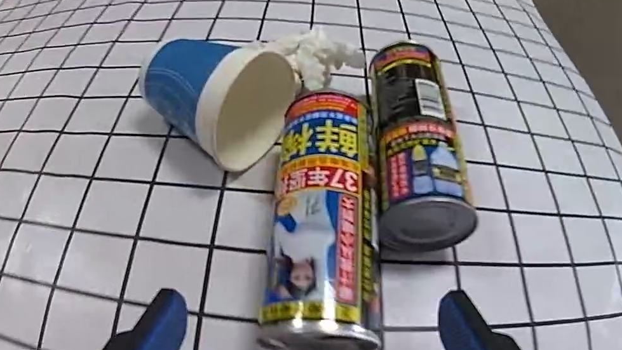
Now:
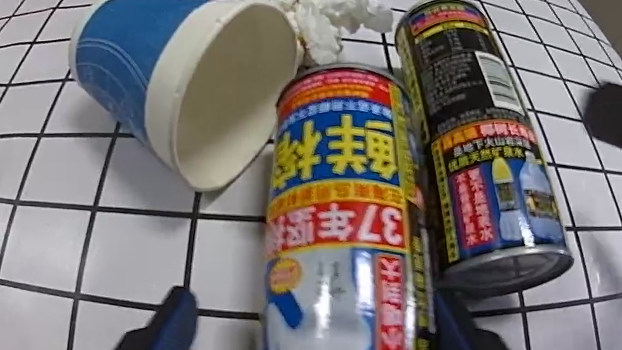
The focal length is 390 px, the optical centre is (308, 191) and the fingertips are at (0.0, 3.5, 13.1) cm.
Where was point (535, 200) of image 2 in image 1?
[441, 170]
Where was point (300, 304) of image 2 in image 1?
[294, 218]
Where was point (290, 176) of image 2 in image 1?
[292, 154]
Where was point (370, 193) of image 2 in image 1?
[339, 163]
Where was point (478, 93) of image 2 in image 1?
[412, 106]
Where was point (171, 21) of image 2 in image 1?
[213, 59]
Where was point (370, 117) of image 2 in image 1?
[343, 122]
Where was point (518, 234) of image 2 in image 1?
[424, 190]
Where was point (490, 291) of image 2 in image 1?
[430, 245]
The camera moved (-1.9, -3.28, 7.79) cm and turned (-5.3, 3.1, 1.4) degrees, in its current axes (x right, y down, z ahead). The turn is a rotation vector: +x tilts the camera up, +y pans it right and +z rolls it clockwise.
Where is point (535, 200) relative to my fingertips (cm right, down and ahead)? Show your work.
In image 1: (441, 170)
Lens distortion: too large to triangulate
Depth by eye ≈ 11.6 cm
Right of the camera ≈ 7.7 cm
Down from the camera ≈ 0.3 cm
Offset = (right, down, depth) − fingertips = (7.7, 0.3, 11.6) − (0.0, 3.5, 13.1) = (7.7, -3.2, -1.5) cm
Between the fingers? no
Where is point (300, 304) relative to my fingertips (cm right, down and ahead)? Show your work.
In image 1: (294, 218)
Lens distortion: small
With the camera's turn undone = (294, 218) rotated by (5.3, -3.1, -1.4) degrees = (273, 182)
Parallax in y = 182 − 304 = -122 px
Pixels from centre = 182 − 191 = -9 px
Depth = (focal length × move down − pixels from centre × move ahead) / parallax = (390 × (-3.28) − (-9) × 7.79) / (-122) = (-1279.2 − (-70.11)) / (-122) = -1209.09 / (-122) = 9.9 cm
Right of the camera = (x − centre x) × depth / focal length = (300 − 308) × 9.9 / 390 = -0.2 cm
Down from the camera = (y − centre y) × depth / focal length = (304 − 191) × 9.9 / 390 = 2.9 cm
Offset = (right, down, depth) − fingertips = (-0.2, 2.9, 9.9) − (0.0, 3.5, 13.1) = (-0.2, -0.6, -3.2) cm
Between the fingers? maybe
